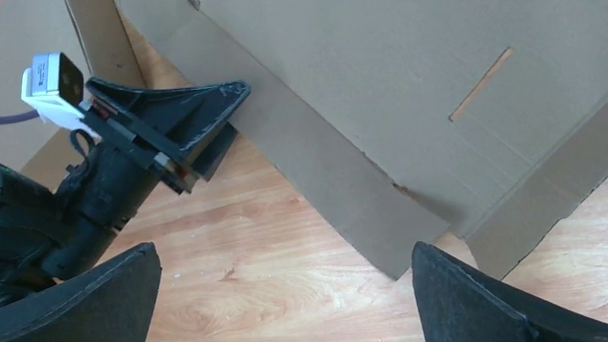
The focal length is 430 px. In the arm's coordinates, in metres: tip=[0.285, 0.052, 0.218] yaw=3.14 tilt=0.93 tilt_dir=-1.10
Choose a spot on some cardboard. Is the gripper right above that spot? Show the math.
Cardboard: at (55, 14)
Where the gripper would land: (419, 206)
Offset right in the image ≈ -0.357 m
Offset up in the image ≈ 0.188 m
Image right, in the arm's axes = (cos(yaw), sin(yaw)) = (cos(3.14), sin(3.14)) = (-1.000, 0.002)
Image up, in the arm's axes = (-sin(yaw), cos(yaw)) = (-0.002, -1.000)
Move = offset right × image right + offset up × image up = -0.357 × (-1.000, 0.002) + 0.188 × (-0.002, -1.000) = (0.357, -0.189) m
Goal = tip + move = (0.285, 0.052) + (0.357, -0.189) = (0.642, -0.137) m
Length of the move = √(0.357² + (-0.189)²) = 0.404 m
Lined up (within 0.02 m)? 0.404 ≥ 0.02, so no
